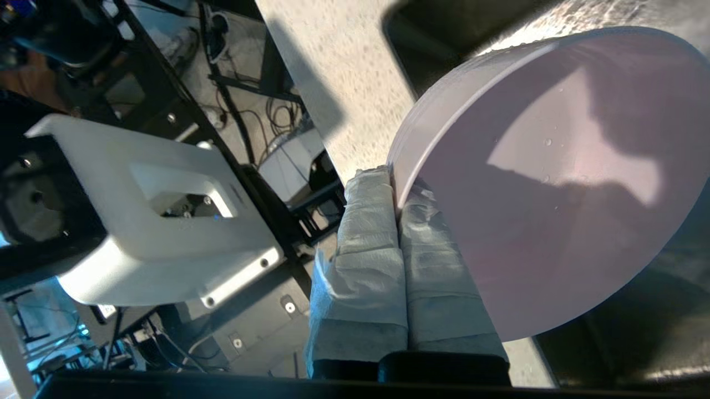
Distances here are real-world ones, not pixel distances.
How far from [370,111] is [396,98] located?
0.027m

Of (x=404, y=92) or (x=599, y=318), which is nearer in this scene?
(x=404, y=92)

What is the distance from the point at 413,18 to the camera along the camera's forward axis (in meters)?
0.339

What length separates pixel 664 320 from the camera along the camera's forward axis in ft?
1.379

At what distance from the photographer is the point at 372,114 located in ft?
1.083

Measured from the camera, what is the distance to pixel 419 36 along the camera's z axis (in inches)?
14.15

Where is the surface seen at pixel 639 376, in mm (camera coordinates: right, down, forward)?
(350, 218, 438)

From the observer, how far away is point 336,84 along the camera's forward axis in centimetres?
34.0

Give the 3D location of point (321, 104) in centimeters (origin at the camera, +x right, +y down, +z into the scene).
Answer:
(-3.5, -9.5, 35.1)

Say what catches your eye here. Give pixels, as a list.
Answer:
- bowl (554, 183)

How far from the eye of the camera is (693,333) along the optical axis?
0.409 metres

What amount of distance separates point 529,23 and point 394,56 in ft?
0.665

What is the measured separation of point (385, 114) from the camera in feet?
1.069

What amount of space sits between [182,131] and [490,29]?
0.415 m

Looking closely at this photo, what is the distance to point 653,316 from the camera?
425 millimetres

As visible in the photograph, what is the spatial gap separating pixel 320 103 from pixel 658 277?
0.439 m
